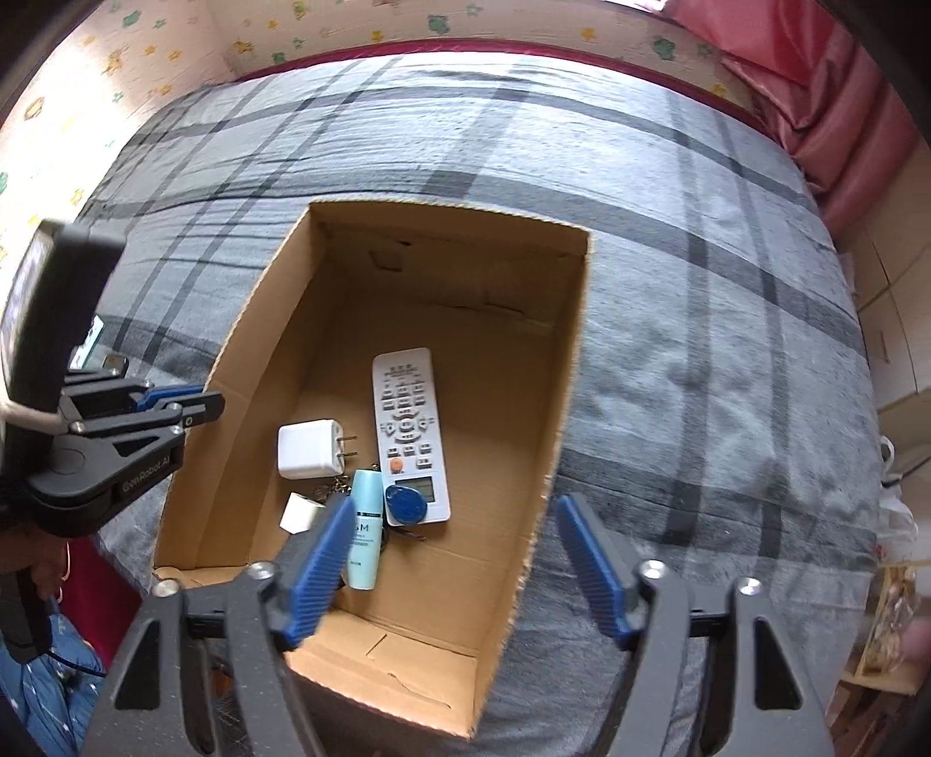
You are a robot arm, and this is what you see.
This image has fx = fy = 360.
Measured horizontally, which side edge of the photo is a shorter distance from the white plug adapter: right or left? Answer in JSON. -> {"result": "left"}
Scanning sideways across the image, starting from which edge, right or left, would the white plug adapter turn up sooner? Answer in JSON. -> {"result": "left"}
